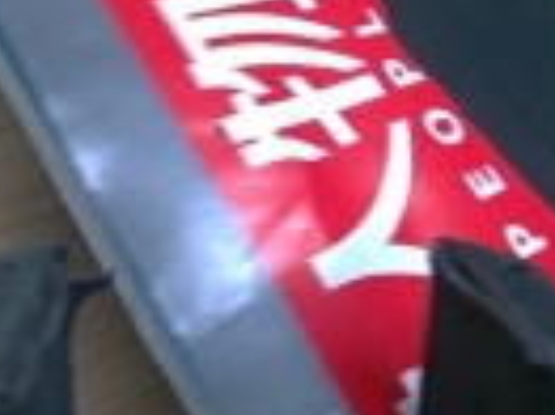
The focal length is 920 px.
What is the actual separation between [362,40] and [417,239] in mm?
34

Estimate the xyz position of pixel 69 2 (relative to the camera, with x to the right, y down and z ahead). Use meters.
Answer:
(-0.029, -0.028, 0.125)

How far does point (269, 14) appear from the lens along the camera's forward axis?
14.0cm

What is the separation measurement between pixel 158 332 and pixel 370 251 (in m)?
0.032

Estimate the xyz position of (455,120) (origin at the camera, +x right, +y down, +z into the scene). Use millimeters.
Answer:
(27, -13, 147)

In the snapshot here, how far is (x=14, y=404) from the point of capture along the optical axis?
0.070 metres

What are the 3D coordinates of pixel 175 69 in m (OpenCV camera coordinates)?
(-0.014, -0.019, 0.127)

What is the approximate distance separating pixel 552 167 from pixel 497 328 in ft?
0.240

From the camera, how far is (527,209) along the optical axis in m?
0.144

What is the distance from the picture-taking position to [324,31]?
0.144 meters

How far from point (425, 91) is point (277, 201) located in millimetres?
36

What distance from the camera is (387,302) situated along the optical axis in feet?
0.390

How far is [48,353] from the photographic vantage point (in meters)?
0.080

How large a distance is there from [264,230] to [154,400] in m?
0.057

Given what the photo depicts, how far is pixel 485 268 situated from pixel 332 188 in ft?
0.124

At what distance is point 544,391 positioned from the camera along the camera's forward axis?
76mm

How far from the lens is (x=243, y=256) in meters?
0.118

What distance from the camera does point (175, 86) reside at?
12.6 centimetres
